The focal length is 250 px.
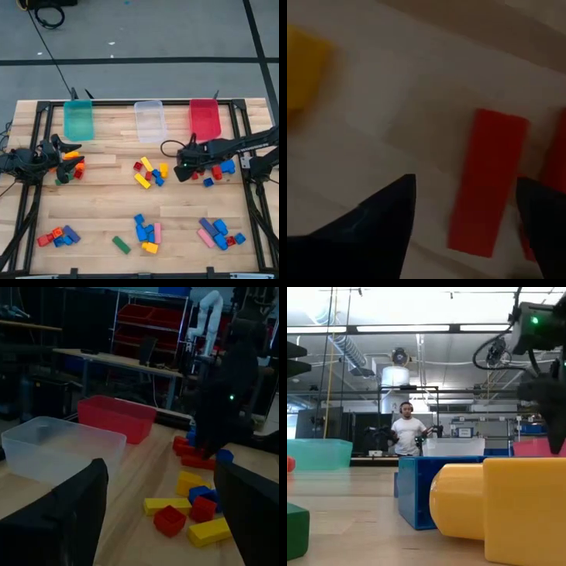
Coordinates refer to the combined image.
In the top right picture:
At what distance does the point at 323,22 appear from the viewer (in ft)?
0.45

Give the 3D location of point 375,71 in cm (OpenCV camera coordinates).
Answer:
(-2.7, -3.7, 13.8)

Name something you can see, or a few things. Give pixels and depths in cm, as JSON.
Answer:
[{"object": "flat red bar", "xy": [488, 179], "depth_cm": 12.0}]

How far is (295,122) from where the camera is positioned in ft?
0.49

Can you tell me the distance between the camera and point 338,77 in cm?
14.1

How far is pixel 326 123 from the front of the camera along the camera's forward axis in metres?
0.15

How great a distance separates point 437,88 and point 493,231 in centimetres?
7.9

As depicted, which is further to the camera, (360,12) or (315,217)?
(315,217)

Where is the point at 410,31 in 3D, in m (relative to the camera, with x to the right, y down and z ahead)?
(-0.008, -0.056, 0.132)

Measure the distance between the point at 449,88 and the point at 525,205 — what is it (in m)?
0.07

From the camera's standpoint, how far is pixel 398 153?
0.14m

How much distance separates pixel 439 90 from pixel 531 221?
79 mm

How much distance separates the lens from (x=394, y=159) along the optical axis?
0.14 metres

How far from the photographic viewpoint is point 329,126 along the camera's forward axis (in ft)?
0.48

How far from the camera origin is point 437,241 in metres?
0.15

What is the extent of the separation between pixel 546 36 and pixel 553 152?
59 millimetres
